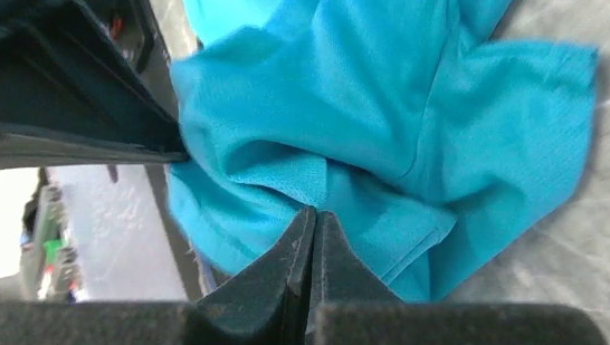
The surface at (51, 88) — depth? Around 18.7 centimeters.
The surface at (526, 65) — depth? Around 17.6 centimeters.
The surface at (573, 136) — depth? Around 16.9 centimeters.
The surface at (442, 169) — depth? Around 20.8 centimeters.
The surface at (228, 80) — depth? Around 20.2 centimeters.
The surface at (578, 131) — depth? Around 16.8 centimeters.
